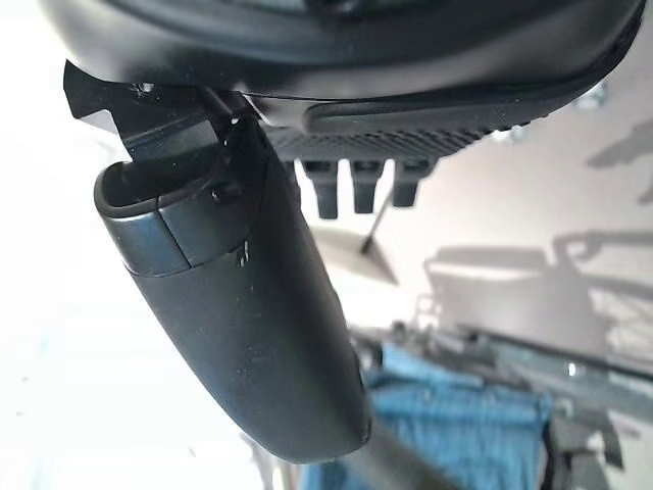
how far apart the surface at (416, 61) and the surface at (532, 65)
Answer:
That's roughly 0.021 metres.
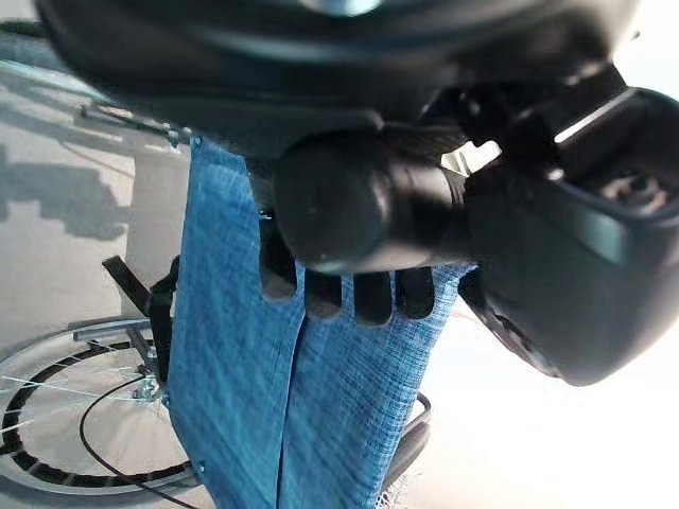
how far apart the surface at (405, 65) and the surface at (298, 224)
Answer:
That's roughly 0.037 metres.
